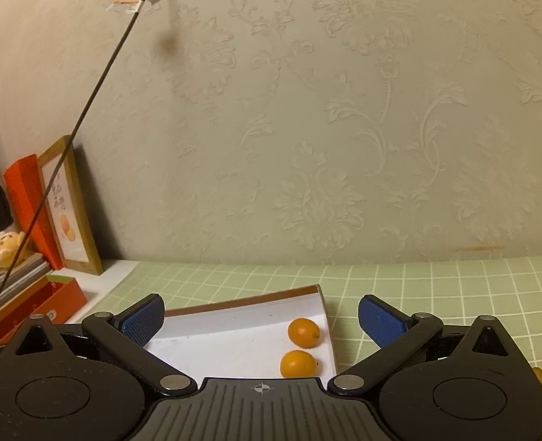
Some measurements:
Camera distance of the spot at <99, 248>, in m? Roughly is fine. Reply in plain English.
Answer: Measured from the camera, the spot at <99, 248> is 0.74 m away.
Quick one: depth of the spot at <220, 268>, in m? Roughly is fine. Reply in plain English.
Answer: The spot at <220, 268> appears at a camera distance of 0.50 m.
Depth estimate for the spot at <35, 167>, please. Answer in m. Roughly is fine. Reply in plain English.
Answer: The estimated depth of the spot at <35, 167> from the camera is 0.68 m.
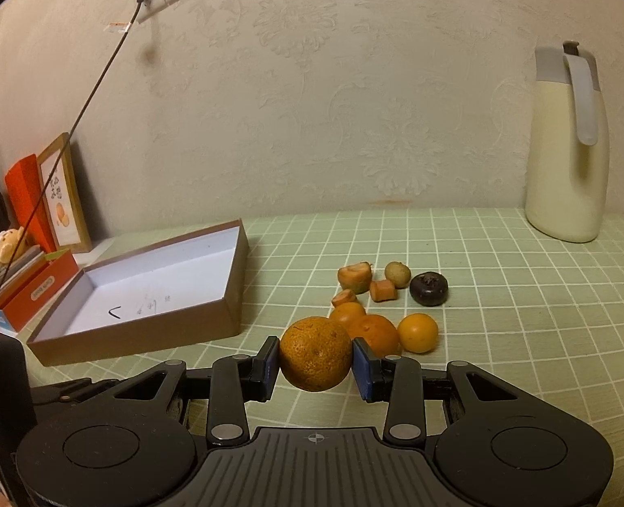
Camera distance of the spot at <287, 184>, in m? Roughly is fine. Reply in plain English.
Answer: Measured from the camera, the spot at <287, 184> is 0.55 m away.
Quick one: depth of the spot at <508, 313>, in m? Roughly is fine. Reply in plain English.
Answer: The spot at <508, 313> appears at a camera distance of 0.24 m.
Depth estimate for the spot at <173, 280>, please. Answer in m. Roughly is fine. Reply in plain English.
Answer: The estimated depth of the spot at <173, 280> from the camera is 0.42 m.
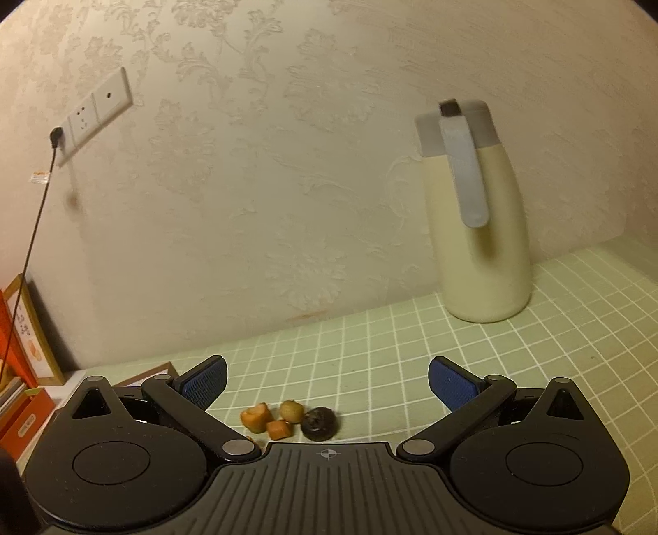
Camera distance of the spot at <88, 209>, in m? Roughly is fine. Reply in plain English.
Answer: Measured from the camera, the spot at <88, 209> is 0.49 m away.
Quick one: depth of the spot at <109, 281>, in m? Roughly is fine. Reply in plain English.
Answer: The spot at <109, 281> appears at a camera distance of 0.55 m.
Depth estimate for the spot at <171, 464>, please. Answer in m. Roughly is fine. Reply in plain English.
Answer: The estimated depth of the spot at <171, 464> from the camera is 0.05 m.
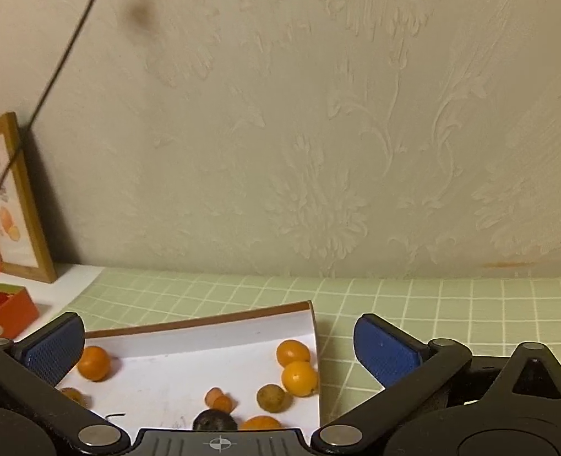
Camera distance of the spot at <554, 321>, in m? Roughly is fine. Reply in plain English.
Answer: Measured from the camera, the spot at <554, 321> is 0.36 m away.
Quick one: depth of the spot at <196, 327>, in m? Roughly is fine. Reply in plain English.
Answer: The spot at <196, 327> appears at a camera distance of 0.45 m.
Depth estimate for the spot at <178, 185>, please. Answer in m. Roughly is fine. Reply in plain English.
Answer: The estimated depth of the spot at <178, 185> from the camera is 0.60 m.
